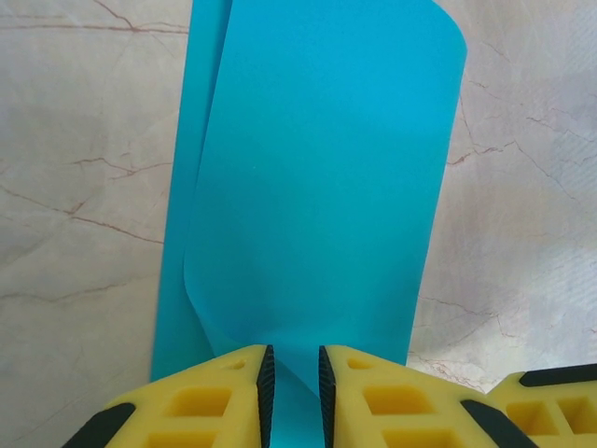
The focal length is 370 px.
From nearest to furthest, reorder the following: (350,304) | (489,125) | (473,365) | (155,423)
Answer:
1. (155,423)
2. (350,304)
3. (489,125)
4. (473,365)

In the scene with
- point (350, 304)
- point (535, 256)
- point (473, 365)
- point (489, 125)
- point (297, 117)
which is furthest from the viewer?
point (535, 256)

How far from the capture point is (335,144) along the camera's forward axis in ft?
0.36

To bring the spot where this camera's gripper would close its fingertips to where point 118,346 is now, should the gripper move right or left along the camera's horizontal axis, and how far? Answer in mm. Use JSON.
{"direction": "left", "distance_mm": 40}

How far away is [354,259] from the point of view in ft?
0.39

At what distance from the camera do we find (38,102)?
67 millimetres

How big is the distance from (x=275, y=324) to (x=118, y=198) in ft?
0.18

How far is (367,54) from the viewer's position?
0.11m

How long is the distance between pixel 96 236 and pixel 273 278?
46 mm

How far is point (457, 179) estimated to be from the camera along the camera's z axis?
5.87 inches

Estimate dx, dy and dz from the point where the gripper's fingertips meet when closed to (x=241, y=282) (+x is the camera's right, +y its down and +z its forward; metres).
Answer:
(-0.014, -0.020, 0.004)

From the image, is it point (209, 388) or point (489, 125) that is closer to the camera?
point (209, 388)

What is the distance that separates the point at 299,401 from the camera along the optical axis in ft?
0.38

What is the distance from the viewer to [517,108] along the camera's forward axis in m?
0.17

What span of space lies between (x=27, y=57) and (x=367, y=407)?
0.282 ft

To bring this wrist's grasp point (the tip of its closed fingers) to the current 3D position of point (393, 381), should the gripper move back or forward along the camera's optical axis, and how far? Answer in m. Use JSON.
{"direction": "back", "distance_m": 0.024}

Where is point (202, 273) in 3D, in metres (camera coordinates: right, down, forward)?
(-0.022, 0.012, 0.090)

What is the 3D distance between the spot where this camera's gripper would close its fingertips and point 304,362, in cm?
2.1

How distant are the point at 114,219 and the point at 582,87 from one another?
0.26 meters

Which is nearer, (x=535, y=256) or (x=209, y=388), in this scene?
(x=209, y=388)

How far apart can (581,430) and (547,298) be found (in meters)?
0.15

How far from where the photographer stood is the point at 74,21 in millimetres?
69

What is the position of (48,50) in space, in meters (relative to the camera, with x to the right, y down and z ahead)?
(-0.045, -0.032, 0.067)

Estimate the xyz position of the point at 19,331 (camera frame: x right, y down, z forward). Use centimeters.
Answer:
(-5.3, 2.1, 7.0)

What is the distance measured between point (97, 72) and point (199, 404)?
0.223 ft

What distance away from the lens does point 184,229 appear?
86 millimetres
